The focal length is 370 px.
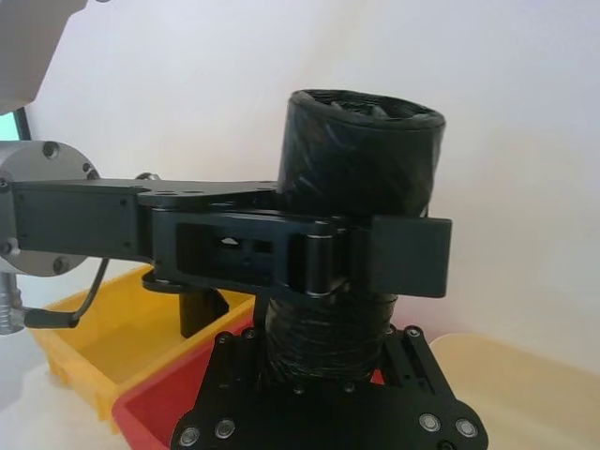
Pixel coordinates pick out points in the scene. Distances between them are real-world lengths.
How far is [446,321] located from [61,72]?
2.452 feet

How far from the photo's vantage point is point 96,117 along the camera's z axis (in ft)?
2.098

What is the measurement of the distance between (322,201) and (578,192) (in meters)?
0.293

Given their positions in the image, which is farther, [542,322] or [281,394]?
[542,322]

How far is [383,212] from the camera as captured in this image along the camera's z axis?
0.097 m

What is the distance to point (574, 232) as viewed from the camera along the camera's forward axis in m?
0.307

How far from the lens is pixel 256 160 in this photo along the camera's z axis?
0.471 meters

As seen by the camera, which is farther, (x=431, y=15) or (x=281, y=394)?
(x=431, y=15)

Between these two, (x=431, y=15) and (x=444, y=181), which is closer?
(x=431, y=15)

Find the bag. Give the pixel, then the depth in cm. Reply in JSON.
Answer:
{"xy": [361, 159], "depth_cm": 8.4}

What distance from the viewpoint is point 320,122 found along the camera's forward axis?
94mm

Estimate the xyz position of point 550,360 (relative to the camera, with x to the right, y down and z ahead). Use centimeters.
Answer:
(23.5, 12.8, 34.4)

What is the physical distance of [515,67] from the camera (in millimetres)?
292

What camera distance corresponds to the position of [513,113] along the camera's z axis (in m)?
0.303

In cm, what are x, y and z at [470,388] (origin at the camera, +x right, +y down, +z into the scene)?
(17.8, 17.4, 38.7)

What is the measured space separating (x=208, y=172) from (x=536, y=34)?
40.5 centimetres

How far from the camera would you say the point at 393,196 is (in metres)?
0.088

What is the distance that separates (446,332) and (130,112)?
553mm
